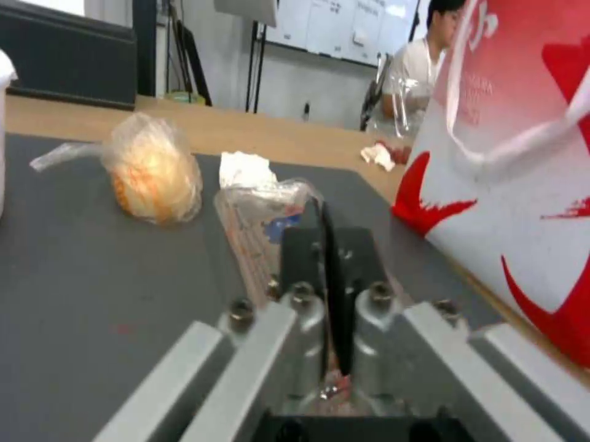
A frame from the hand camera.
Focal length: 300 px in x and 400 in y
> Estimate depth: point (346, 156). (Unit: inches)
24.1 inches
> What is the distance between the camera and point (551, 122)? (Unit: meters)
0.215 meters
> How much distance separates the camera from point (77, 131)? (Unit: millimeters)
419 millimeters
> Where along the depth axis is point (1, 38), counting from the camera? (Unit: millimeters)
429 millimeters
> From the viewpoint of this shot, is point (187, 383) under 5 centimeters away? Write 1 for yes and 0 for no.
0
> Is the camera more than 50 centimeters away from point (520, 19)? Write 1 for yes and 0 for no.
0
